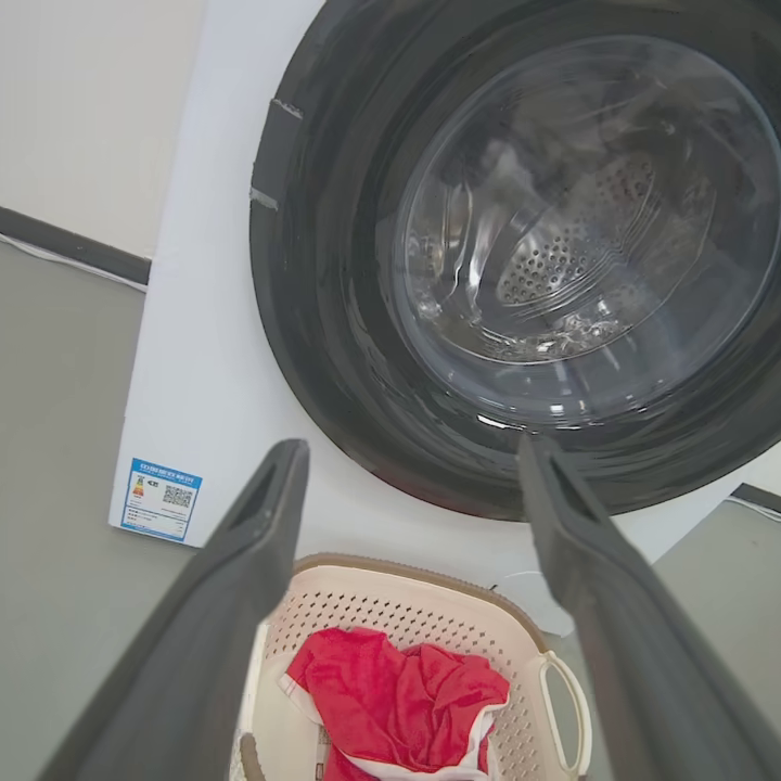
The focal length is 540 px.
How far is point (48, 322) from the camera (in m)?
0.80
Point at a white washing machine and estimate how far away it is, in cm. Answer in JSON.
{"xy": [559, 218], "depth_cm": 46.9}
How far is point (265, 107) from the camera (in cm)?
38.9
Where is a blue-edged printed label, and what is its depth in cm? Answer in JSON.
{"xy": [164, 489], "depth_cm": 61.7}
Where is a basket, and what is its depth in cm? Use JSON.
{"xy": [400, 600], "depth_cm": 59.8}
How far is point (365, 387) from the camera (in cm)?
50.2
